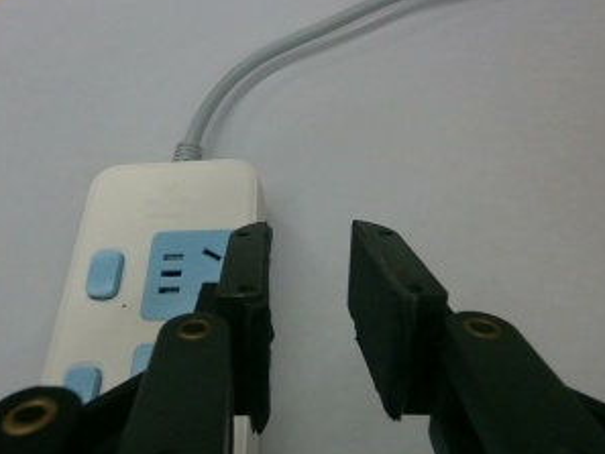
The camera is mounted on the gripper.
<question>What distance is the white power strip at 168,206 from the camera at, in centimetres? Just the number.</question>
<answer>17.2</answer>
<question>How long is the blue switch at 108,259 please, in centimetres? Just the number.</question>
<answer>1.8</answer>
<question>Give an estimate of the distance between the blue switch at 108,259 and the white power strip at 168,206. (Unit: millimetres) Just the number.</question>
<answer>30</answer>
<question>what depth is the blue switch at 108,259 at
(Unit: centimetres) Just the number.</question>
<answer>16.2</answer>
